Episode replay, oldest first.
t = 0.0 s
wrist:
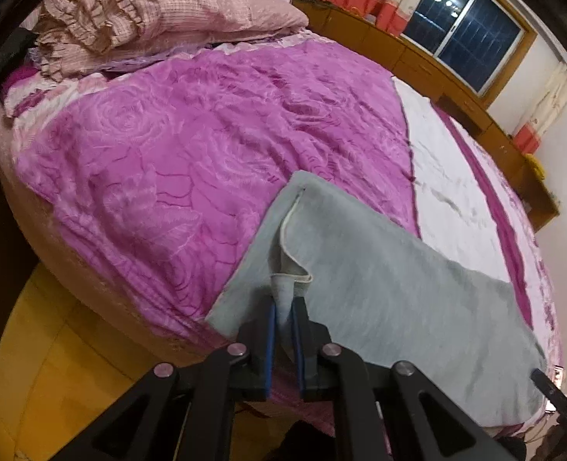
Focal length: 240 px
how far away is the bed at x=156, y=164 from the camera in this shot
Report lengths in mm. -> 141
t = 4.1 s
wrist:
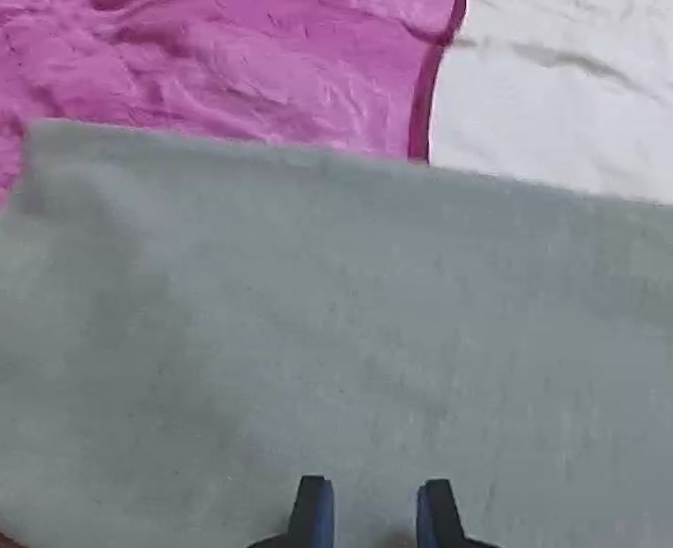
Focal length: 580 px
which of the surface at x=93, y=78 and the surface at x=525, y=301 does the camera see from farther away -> surface at x=93, y=78
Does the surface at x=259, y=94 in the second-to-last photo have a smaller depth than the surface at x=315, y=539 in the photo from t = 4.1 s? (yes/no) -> No.
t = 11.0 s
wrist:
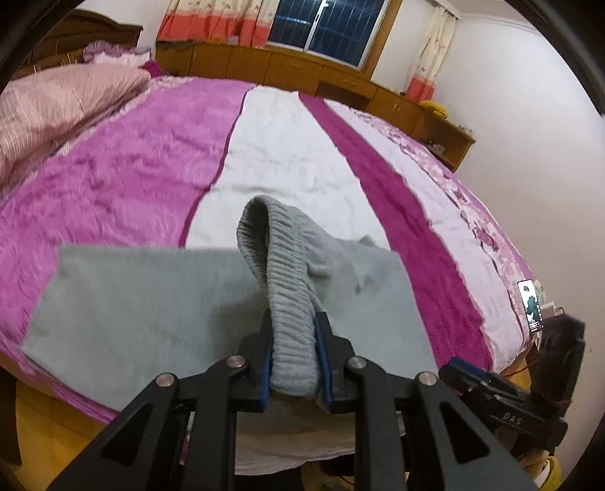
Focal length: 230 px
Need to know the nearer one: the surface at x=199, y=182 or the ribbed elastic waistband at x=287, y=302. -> ribbed elastic waistband at x=287, y=302
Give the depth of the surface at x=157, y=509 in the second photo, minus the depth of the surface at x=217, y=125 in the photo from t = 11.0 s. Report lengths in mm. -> -374
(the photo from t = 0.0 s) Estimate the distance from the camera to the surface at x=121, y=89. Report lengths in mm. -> 153
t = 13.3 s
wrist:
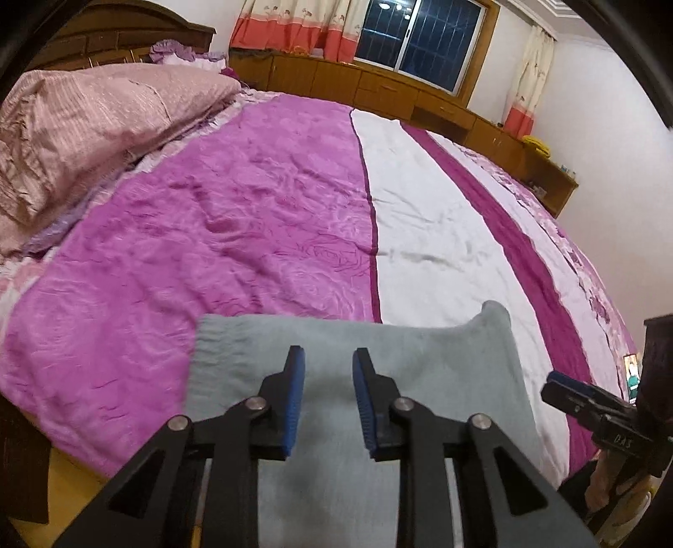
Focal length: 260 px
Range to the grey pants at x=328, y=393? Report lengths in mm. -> 160
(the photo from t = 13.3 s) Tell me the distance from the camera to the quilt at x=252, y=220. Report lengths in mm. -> 277
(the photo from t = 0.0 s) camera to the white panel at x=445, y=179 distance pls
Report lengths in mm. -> 378
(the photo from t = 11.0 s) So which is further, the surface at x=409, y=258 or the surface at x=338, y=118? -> surface at x=338, y=118
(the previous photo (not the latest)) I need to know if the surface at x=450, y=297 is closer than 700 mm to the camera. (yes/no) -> Yes.
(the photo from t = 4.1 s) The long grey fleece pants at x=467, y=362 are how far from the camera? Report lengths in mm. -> 166
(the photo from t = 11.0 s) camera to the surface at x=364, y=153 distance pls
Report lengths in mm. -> 627
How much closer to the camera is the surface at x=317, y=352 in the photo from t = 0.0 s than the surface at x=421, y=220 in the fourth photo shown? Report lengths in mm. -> 339
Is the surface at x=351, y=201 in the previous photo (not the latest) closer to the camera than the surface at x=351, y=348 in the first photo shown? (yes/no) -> No.
